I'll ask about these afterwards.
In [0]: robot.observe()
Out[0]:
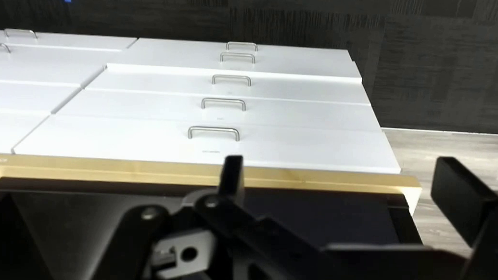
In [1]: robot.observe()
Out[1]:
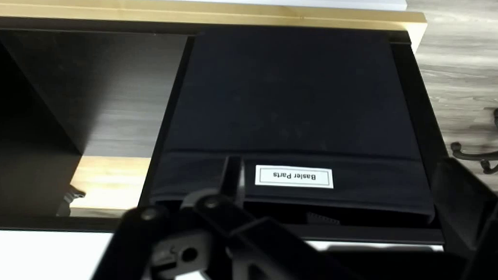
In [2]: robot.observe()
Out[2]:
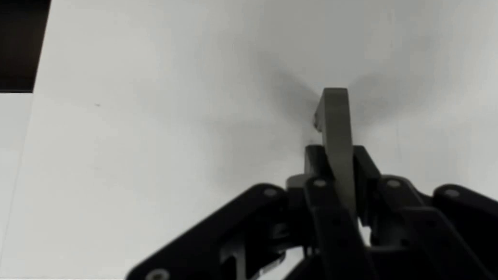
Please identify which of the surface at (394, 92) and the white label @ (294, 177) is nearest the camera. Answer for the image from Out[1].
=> the white label @ (294, 177)
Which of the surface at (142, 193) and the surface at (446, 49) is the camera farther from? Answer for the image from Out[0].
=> the surface at (446, 49)
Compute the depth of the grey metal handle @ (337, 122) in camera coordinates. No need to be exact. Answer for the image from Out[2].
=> approximately 0.16 m
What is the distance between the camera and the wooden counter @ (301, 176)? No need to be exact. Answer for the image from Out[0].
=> approximately 0.69 m
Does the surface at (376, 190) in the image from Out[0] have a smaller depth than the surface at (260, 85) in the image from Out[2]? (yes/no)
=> no
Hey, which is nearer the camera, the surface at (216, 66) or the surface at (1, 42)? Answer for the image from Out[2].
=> the surface at (216, 66)
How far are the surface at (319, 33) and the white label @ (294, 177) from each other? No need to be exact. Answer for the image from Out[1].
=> approximately 0.31 m
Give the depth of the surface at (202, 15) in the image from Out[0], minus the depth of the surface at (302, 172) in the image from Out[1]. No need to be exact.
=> 1.07 m
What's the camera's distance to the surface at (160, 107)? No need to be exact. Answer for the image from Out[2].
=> approximately 0.21 m
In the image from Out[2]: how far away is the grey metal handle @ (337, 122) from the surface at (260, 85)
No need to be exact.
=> approximately 0.07 m
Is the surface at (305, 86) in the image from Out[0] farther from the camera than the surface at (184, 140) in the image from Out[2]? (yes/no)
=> yes
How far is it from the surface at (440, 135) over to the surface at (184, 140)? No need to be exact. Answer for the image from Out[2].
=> approximately 0.14 m
